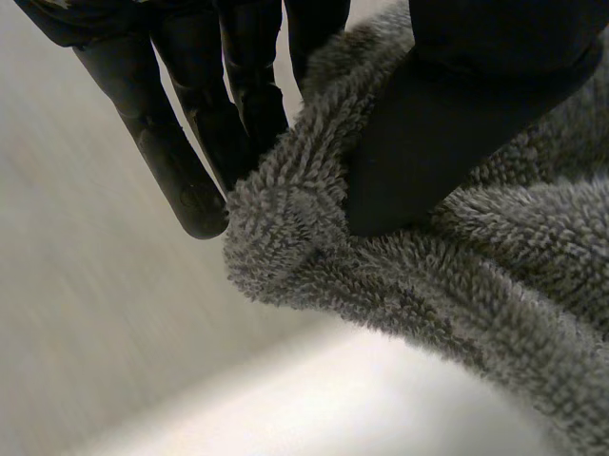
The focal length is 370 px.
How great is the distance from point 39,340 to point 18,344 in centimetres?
2.3

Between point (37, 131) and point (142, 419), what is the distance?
1.403ft

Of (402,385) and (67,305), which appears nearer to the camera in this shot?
(402,385)

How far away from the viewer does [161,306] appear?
546 mm

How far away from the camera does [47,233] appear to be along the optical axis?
50.3 centimetres

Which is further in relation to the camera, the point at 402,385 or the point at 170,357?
the point at 170,357

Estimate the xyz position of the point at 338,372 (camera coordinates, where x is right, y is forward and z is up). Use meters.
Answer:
(0.044, 0.494, -0.188)

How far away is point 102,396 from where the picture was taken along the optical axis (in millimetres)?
513

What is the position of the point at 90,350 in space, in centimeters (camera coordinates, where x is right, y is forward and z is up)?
(-29.7, 51.3, -16.5)

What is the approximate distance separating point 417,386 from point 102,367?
42.0 centimetres

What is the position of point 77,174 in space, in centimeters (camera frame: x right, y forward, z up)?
(-31.9, 52.0, 8.0)

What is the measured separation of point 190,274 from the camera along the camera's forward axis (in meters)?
0.56

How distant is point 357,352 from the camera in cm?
52.7

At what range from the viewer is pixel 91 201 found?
524mm

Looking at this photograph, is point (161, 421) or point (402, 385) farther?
point (161, 421)

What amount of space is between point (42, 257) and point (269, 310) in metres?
0.33

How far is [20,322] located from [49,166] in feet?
0.69

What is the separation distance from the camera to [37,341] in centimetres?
49.3

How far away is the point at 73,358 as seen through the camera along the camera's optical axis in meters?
0.51

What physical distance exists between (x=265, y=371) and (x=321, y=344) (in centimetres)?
9.7

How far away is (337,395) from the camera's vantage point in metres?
0.45
